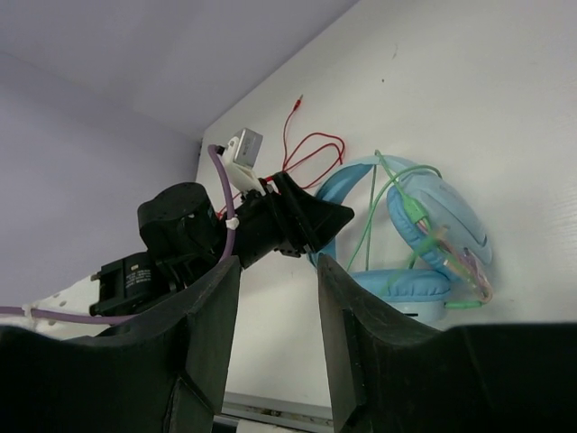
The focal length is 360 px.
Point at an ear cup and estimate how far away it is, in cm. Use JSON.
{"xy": [413, 284], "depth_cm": 32.1}
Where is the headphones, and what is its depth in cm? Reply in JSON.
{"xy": [425, 207], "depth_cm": 31.3}
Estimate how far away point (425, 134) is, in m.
0.467
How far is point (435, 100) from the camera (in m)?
0.472
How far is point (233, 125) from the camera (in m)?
0.934
